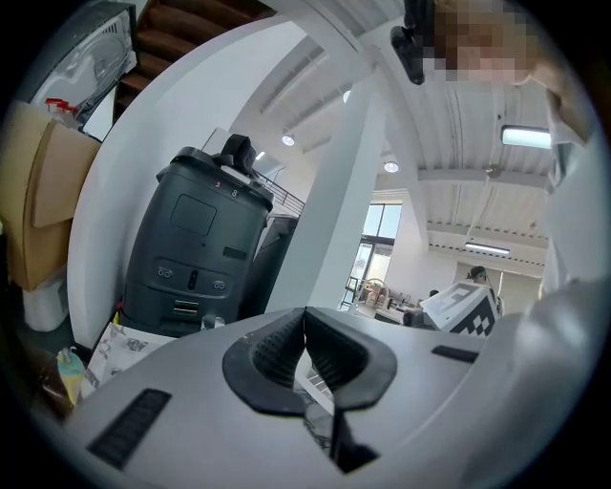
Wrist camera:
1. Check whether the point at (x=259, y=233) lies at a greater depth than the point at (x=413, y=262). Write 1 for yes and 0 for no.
0
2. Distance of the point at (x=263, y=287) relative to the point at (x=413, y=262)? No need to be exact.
215 inches
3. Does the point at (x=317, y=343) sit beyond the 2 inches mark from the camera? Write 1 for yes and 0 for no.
1
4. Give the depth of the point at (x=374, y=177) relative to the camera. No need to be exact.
26 inches
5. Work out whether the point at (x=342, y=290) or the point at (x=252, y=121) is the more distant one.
the point at (x=252, y=121)
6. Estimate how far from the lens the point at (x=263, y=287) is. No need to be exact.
37 inches
